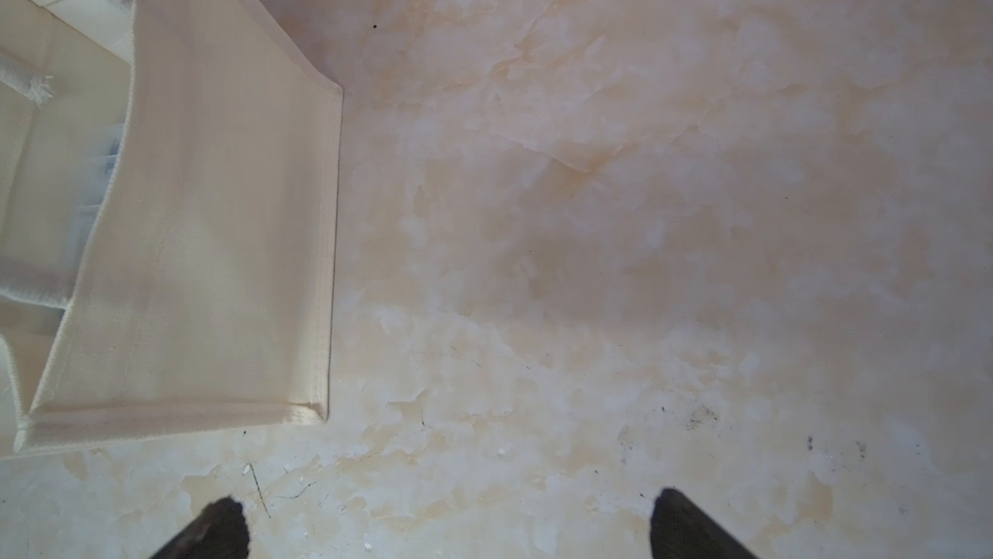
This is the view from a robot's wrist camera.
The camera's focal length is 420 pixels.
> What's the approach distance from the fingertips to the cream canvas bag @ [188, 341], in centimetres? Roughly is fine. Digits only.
10
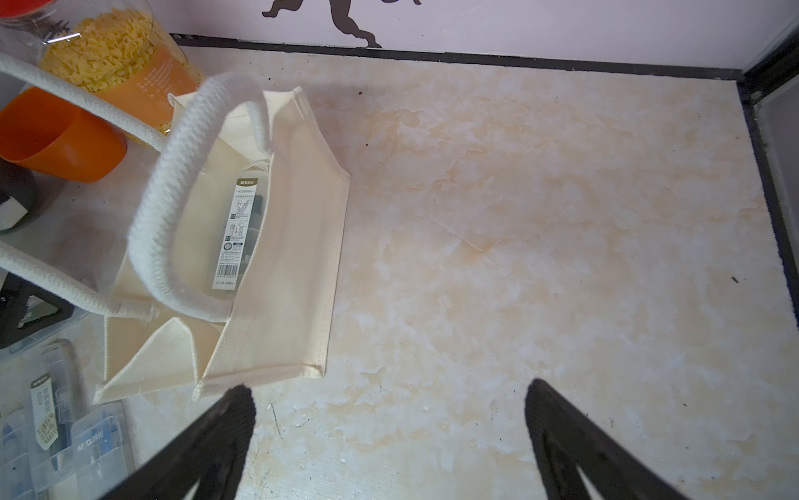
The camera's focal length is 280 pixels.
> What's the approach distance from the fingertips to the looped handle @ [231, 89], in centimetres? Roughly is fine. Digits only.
6
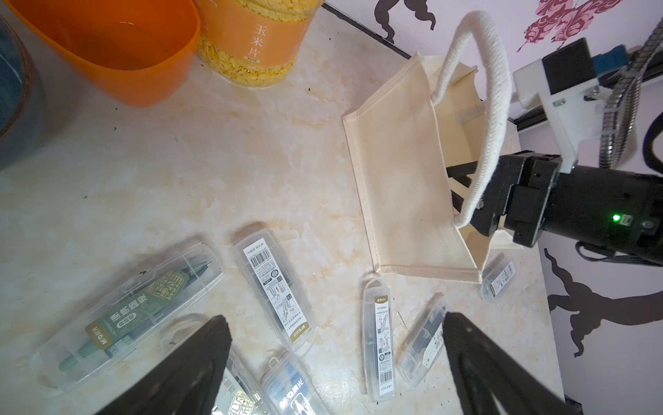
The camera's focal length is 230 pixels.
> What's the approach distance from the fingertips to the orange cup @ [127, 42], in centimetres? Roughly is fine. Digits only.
23
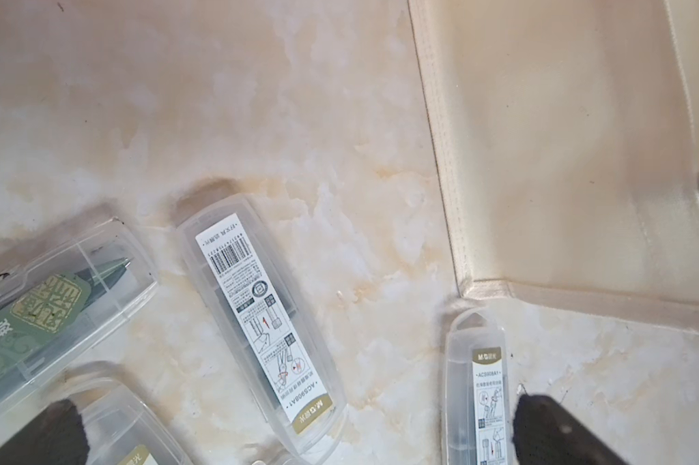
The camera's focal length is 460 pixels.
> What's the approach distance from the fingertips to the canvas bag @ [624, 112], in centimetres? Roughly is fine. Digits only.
13
